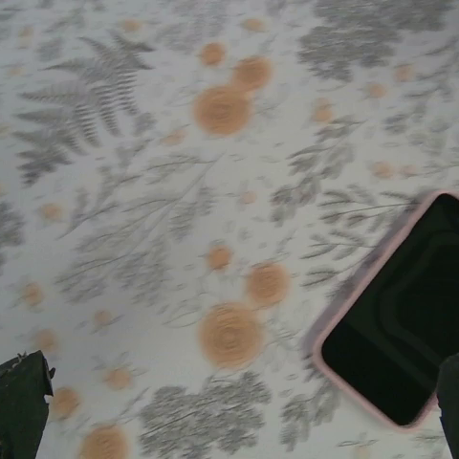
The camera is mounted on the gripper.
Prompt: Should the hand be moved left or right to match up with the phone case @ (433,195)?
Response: Right

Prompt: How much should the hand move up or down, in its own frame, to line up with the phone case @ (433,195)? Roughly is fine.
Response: 1 in down

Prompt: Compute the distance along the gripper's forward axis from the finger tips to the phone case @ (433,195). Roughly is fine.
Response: 8 in

